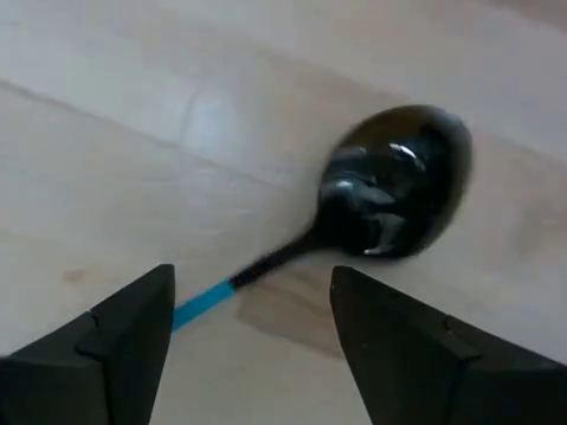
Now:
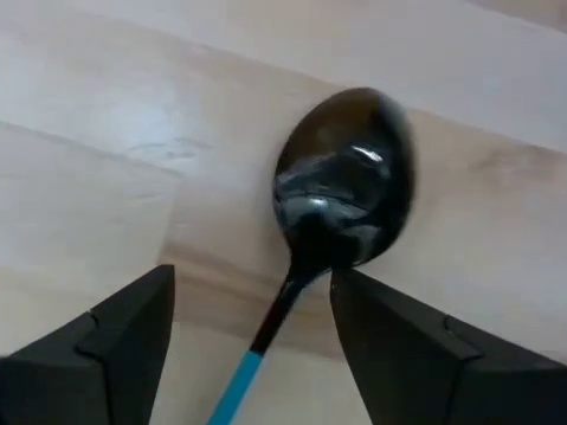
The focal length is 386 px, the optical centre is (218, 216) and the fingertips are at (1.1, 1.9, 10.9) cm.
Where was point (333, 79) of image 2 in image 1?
[416, 98]
